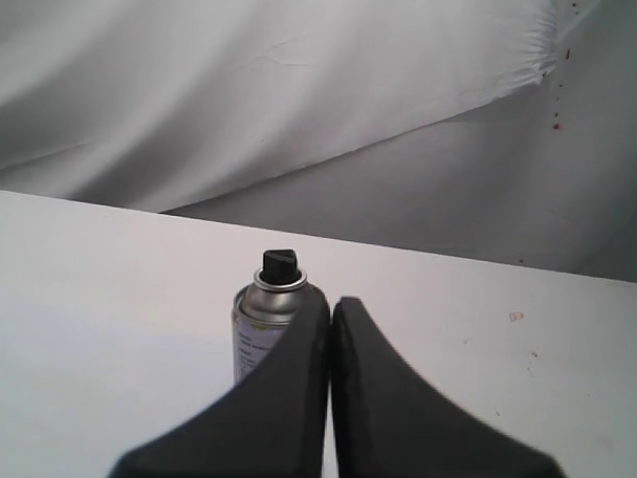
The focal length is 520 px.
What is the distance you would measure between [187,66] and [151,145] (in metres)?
0.190

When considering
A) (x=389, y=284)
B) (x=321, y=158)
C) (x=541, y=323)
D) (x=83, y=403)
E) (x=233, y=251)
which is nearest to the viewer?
(x=83, y=403)

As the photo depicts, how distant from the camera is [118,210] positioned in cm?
81.4

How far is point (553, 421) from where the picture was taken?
0.414 meters

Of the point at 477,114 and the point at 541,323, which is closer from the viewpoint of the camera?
the point at 541,323

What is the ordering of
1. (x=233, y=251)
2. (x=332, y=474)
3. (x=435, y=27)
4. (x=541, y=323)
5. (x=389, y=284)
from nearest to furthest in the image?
1. (x=332, y=474)
2. (x=541, y=323)
3. (x=389, y=284)
4. (x=233, y=251)
5. (x=435, y=27)

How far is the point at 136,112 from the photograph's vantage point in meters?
1.060

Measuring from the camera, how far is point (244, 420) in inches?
2.65

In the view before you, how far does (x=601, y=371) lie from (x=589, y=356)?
2.3 centimetres

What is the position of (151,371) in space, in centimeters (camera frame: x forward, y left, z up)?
(45.4, 14.4, -11.4)

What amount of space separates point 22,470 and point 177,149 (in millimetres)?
802

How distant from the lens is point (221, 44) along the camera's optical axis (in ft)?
3.099

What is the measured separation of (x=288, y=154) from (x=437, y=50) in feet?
1.100

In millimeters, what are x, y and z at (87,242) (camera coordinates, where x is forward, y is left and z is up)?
(701, 309, -4)

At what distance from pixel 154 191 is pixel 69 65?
30.1cm

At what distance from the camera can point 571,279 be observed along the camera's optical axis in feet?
2.103

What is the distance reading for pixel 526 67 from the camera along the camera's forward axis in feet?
2.636

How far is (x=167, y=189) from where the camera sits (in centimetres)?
113.2

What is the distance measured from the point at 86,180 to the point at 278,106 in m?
0.486

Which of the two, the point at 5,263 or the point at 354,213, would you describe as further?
the point at 354,213

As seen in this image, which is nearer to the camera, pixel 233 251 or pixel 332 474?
pixel 332 474

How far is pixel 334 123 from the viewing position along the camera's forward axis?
95.5cm

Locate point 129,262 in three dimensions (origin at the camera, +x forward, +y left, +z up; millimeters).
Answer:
(648, 234, -29)
